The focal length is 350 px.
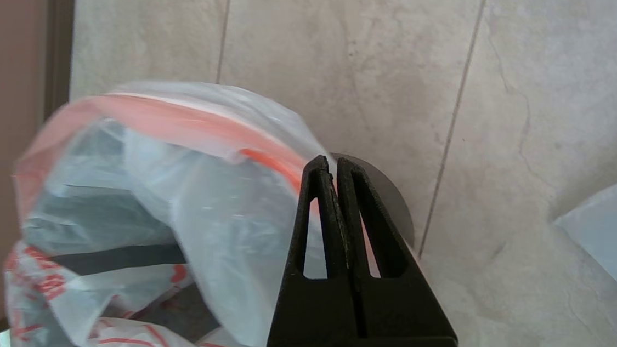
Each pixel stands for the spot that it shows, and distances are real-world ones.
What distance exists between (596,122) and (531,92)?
0.203 ft

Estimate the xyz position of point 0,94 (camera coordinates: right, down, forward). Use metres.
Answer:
(-0.464, -0.120, 0.526)

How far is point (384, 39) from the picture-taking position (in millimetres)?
399

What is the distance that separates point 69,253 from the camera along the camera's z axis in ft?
0.696

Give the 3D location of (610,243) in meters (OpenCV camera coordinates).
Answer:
(0.251, 0.058, 0.287)

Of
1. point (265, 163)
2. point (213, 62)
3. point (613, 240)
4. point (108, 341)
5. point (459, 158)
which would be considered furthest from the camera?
point (213, 62)

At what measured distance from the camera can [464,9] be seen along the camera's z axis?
0.367 m

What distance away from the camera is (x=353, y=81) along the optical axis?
0.415m

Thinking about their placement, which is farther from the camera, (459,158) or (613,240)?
(459,158)

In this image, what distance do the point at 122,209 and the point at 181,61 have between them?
359 mm

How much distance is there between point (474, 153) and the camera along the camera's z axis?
368 mm

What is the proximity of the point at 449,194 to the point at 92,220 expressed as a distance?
13.02 inches

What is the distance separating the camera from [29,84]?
556 mm

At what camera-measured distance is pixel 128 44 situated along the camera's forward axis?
1.813 feet

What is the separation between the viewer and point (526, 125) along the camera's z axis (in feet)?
1.140

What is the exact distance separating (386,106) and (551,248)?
0.223 metres

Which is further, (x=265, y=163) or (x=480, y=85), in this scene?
(x=480, y=85)
